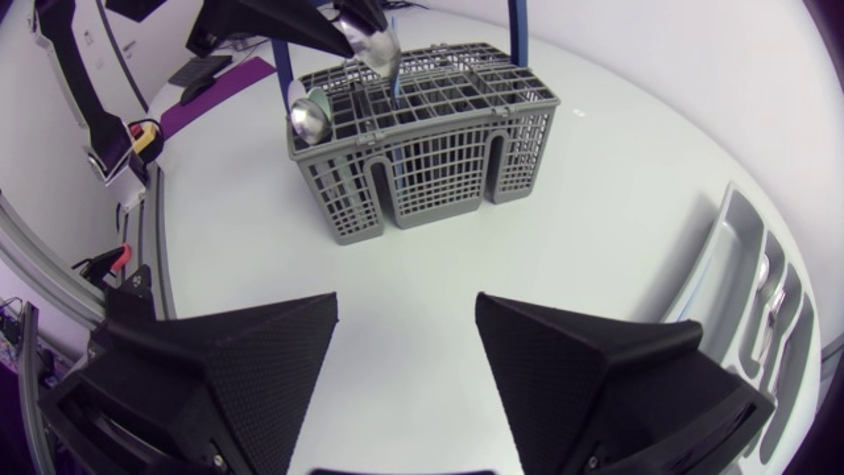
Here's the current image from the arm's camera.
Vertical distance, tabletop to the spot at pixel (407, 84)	0.122 meters
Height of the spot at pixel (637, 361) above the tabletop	0.188 meters
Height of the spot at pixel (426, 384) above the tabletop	0.000 meters
